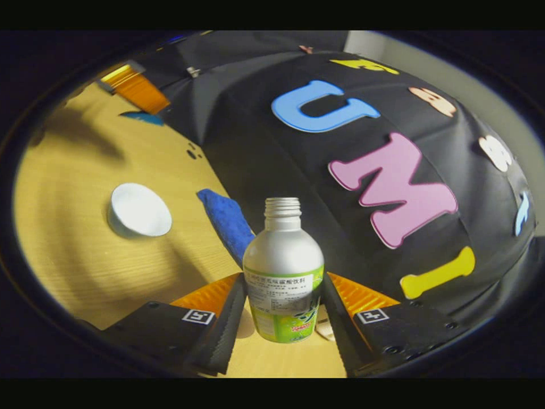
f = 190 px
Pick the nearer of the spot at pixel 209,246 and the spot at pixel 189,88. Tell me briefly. Closer: the spot at pixel 209,246
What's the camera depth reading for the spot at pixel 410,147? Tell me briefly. Somewhere near 398 millimetres.
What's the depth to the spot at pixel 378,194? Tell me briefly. Estimated at 432 millimetres.
